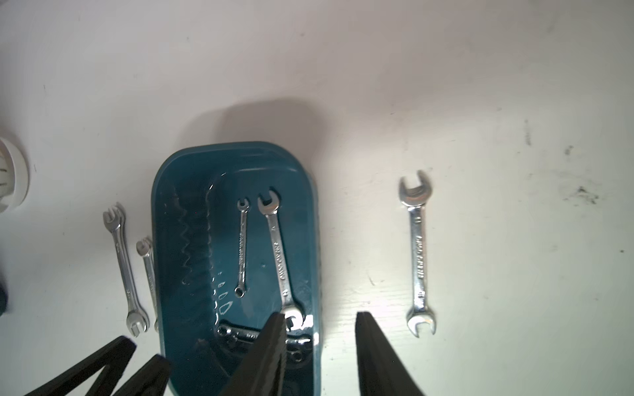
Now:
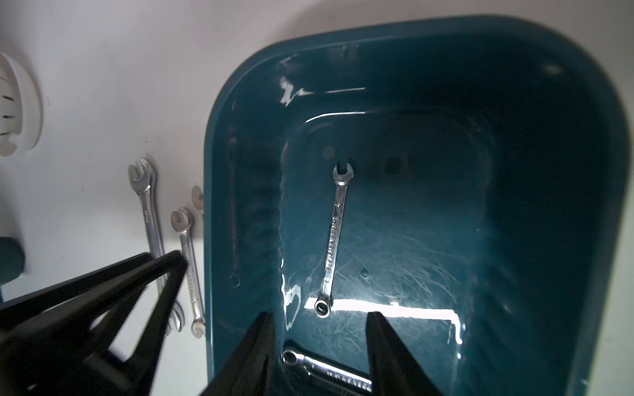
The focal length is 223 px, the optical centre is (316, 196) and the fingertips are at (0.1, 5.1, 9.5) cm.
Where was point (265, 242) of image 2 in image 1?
[199, 253]
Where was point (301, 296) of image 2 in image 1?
[227, 287]
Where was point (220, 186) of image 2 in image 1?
[162, 226]
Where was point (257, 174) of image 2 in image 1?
[190, 212]
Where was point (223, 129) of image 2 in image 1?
[161, 193]
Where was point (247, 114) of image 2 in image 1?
[176, 181]
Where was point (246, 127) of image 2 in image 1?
[175, 186]
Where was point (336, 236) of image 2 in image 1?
[244, 243]
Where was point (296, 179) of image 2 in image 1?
[217, 210]
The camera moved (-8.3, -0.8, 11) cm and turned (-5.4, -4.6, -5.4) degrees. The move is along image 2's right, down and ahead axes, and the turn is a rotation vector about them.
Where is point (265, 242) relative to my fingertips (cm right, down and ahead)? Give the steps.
Match in image 1: (199, 253)
Lens distortion: small
Corrected for the turn = (199, 253) rotated by (5.4, 4.6, 5.4) degrees = (219, 220)
Disparity in x = 219 - 265 = -46 px
Pixels from centre = 219 - 316 = -97 px
Depth = (focal length × move right - pixels from centre × move ahead) / disparity = (223 × (-8.3) - (-97) × 11) / (-46) = (-1850.9 - (-1067)) / (-46) = -783.9 / (-46) = 17.0 cm
Right of the camera ≈ -3.9 cm
Down from the camera ≈ 3.3 cm
Offset = (right, down, depth) - fingertips = (-3.9, 3.3, 17.0) - (0.1, 5.1, 9.5) = (-4.0, -1.8, 7.5) cm
If I closed now, would that point be between the fingertips? no
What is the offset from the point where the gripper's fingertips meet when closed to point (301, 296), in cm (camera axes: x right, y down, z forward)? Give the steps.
Match in image 1: (227, 287)
Lens distortion: small
Corrected for the turn = (227, 287) rotated by (5.4, 4.6, 5.4) degrees = (243, 254)
Disparity in x = 243 - 301 = -58 px
Pixels from centre = 243 - 316 = -73 px
Depth = (focal length × move right - pixels from centre × move ahead) / disparity = (223 × (-8.3) - (-73) × 11) / (-58) = (-1850.9 - (-803)) / (-58) = -1047.9 / (-58) = 18.1 cm
Right of the camera ≈ -1.2 cm
Down from the camera ≈ 7.6 cm
Offset = (right, down, depth) - fingertips = (-1.2, 7.6, 18.1) - (0.1, 5.1, 9.5) = (-1.3, 2.5, 8.6) cm
If I closed now, would that point be between the fingertips? no
